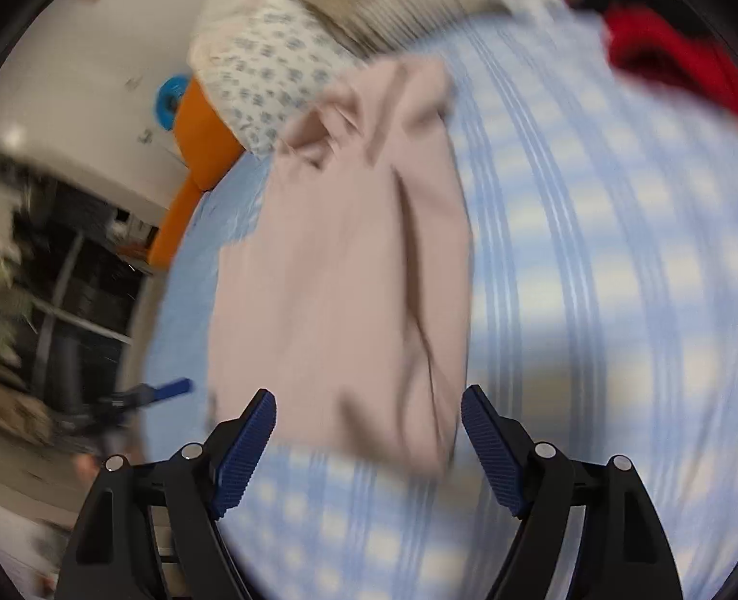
Find the distance between the surface at column 522, row 262 and the camera.
Answer:
165 millimetres
What depth does the camera see the surface at column 279, row 504 at?
Answer:
226 millimetres
Kindly provide the distance between the surface at column 257, row 432 and the surface at column 383, row 248.
Answer:
147 millimetres
The surface at column 383, row 248 and the surface at column 178, row 441: how much farther off is the second one?
Answer:
295 millimetres
quick check: the surface at column 467, row 544 or the surface at column 257, row 432 closer to cam?
Answer:
the surface at column 257, row 432
Estimate how far from the lens the surface at column 236, row 542 is.
Answer:
253 millimetres
